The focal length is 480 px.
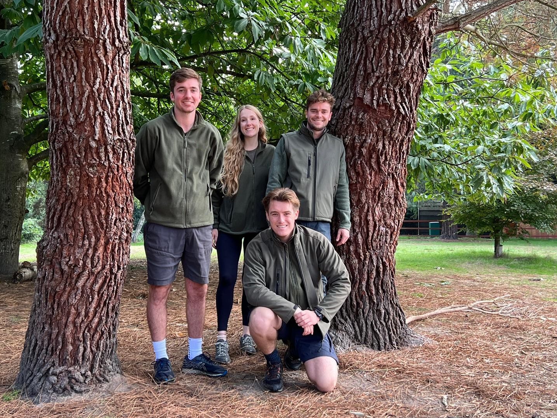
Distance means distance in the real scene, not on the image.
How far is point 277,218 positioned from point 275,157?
67 centimetres

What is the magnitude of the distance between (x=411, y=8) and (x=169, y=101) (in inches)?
201

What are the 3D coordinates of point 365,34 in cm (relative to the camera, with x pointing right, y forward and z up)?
(68, 372, 136)

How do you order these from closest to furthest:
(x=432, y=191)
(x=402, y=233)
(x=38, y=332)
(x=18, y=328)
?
(x=38, y=332) → (x=18, y=328) → (x=432, y=191) → (x=402, y=233)

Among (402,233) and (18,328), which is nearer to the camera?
(18,328)

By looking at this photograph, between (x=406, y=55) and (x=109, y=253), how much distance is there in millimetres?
2615

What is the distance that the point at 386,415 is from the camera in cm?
260

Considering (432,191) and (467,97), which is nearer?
(467,97)

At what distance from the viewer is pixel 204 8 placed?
17.4 ft

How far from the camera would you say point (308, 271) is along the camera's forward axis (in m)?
3.08

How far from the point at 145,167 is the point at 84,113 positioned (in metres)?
0.50

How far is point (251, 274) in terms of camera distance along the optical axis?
3.02 meters

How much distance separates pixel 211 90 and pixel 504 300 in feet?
16.6

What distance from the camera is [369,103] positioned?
3705 mm

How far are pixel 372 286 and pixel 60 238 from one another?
2273 mm

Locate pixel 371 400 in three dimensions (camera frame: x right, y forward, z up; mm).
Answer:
(534, 2777, -1096)

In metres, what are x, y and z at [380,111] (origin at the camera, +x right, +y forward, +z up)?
(0.79, 3.72, 0.76)

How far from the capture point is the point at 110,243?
2.86 m

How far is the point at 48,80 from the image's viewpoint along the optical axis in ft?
9.18

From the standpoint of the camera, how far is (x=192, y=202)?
10.1ft

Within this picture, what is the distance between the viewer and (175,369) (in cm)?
328

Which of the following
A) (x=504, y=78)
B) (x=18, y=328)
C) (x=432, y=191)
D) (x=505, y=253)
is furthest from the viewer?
(x=505, y=253)

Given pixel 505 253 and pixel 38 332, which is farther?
pixel 505 253
